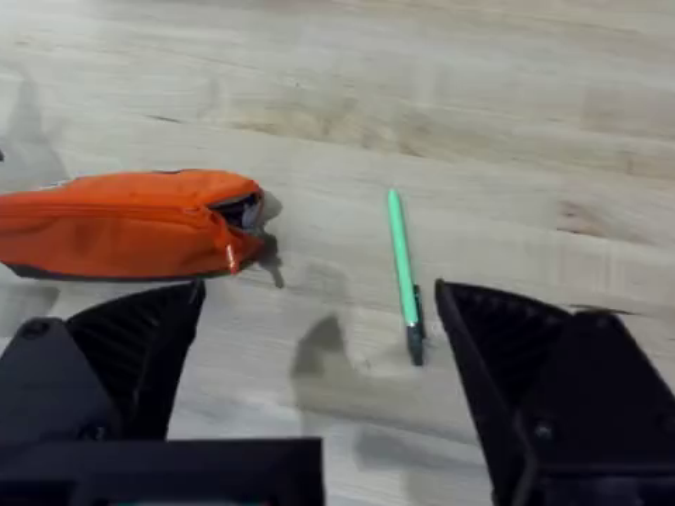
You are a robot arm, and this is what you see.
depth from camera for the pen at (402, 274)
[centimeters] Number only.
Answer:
42.0
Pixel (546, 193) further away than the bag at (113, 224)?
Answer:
Yes
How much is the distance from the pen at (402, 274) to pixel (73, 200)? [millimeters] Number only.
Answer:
253
